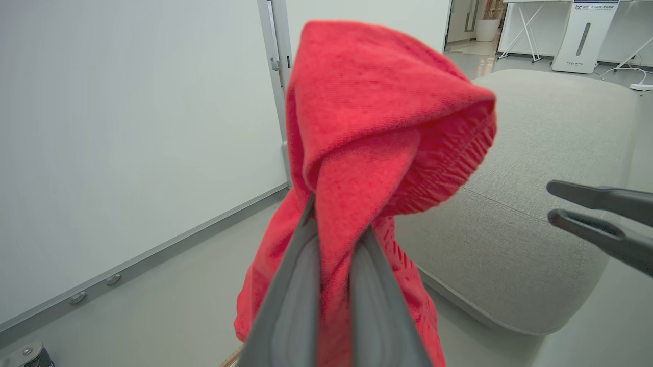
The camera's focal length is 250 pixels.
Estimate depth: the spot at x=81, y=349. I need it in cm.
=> 52.8 cm
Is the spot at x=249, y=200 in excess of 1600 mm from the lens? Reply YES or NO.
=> NO
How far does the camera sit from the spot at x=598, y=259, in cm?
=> 33.8 cm
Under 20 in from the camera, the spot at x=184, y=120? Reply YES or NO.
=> NO
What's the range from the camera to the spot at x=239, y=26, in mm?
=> 628 mm
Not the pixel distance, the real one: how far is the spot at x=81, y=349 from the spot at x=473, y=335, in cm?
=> 87.3 cm
